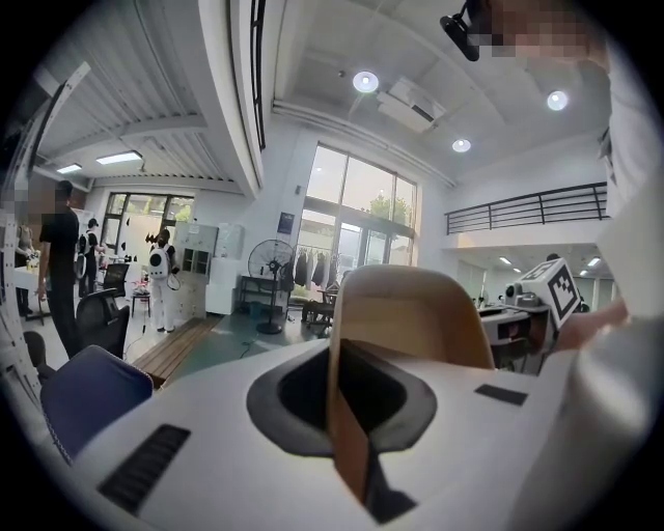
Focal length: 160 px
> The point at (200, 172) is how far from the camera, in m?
2.334 m
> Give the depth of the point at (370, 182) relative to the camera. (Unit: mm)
4391 mm
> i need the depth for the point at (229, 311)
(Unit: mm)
2481 mm
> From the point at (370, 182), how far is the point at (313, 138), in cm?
206.3 cm
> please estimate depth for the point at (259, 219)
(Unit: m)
3.117 m
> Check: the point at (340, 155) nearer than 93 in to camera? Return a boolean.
False
